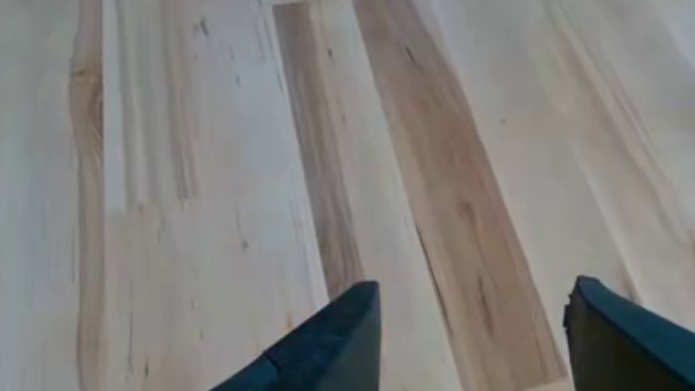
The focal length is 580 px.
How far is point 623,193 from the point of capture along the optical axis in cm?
26.2

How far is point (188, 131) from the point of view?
285mm

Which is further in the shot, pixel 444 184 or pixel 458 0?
pixel 458 0

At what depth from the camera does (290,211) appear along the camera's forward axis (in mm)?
263

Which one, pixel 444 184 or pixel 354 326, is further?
pixel 444 184

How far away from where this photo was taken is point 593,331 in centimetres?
8.5

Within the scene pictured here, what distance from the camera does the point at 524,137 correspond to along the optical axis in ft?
0.915

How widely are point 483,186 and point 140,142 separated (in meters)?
0.162

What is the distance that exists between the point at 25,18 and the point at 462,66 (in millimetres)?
229

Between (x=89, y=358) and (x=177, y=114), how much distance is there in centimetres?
11.8

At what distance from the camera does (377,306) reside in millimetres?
94

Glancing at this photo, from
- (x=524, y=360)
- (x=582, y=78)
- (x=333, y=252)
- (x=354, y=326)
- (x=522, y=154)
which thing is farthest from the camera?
(x=582, y=78)

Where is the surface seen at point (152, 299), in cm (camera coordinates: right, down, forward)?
(-7.8, 4.3, 24.5)

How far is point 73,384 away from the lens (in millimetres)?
229

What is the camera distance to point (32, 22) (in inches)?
12.69

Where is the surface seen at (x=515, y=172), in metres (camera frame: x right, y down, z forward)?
(0.082, -0.011, 0.269)

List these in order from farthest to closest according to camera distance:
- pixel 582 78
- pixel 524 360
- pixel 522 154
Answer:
pixel 582 78 → pixel 522 154 → pixel 524 360

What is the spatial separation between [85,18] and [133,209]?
0.122 meters

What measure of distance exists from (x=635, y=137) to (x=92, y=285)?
261 mm

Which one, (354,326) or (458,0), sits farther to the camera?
(458,0)

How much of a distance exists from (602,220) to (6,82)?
0.294 metres

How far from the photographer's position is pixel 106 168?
277 mm

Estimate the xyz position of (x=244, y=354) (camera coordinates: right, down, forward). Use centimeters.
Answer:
(-3.9, 6.3, 23.2)
